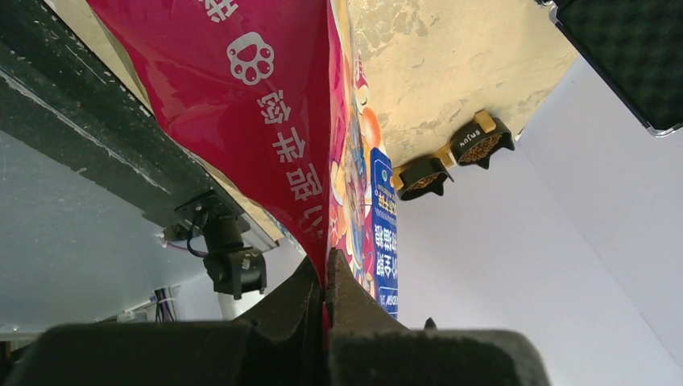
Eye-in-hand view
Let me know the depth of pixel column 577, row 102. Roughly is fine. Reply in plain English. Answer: From the viewpoint of this photo, pixel column 577, row 102 is 29 in away.
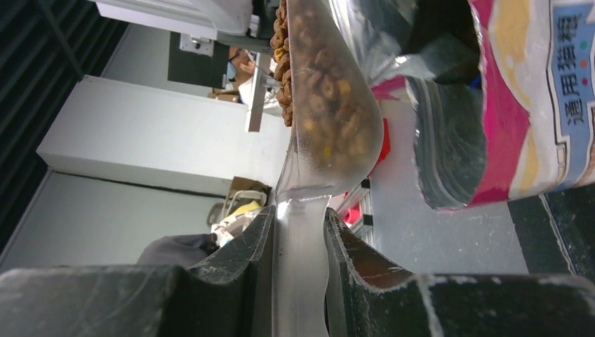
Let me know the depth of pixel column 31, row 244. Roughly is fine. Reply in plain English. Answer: From the viewpoint of this photo, pixel column 31, row 244 is 93 in away.
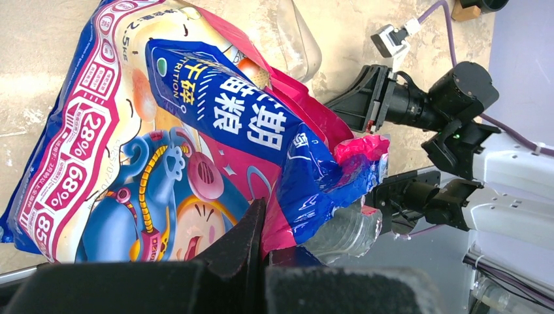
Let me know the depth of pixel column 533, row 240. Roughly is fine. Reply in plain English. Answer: From the viewpoint of this photo, pixel column 533, row 240 is 16 in away.
